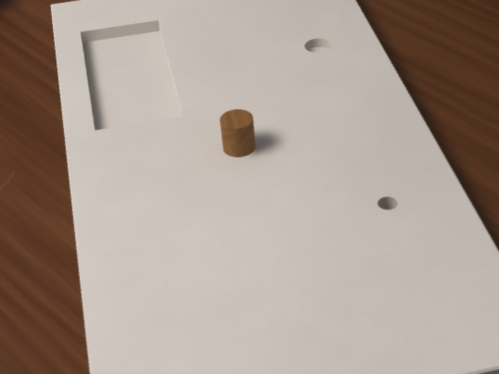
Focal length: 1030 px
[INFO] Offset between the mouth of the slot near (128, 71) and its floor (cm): 0.4 cm
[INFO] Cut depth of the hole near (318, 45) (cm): 0.3 cm
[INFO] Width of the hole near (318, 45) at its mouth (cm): 0.8 cm
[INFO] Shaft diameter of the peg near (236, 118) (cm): 0.9 cm
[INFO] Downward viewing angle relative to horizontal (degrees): 39 deg
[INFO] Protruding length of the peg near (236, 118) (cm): 0.9 cm
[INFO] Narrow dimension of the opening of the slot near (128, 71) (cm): 2.5 cm
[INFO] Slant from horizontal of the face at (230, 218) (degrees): 0 deg
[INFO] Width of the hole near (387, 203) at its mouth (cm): 0.5 cm
